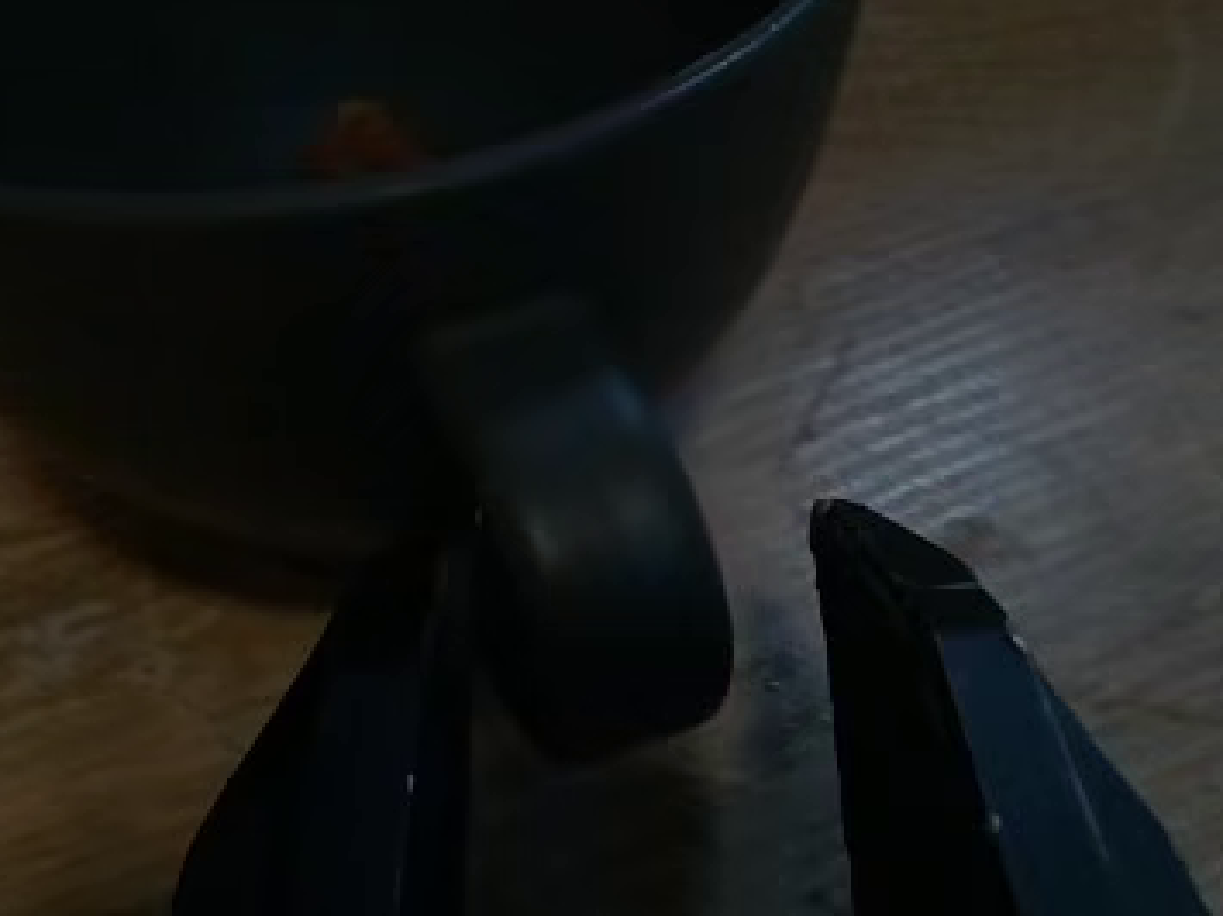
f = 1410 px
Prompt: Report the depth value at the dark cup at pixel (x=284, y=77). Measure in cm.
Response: around 17.7 centimeters

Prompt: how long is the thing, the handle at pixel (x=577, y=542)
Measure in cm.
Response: around 3.1 centimeters

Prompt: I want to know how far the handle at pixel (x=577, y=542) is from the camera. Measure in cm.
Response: around 9.1 centimeters

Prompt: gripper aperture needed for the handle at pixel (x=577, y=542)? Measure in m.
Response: around 0.015 meters

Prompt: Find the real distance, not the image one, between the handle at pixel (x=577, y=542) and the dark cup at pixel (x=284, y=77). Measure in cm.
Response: around 10.6 centimeters

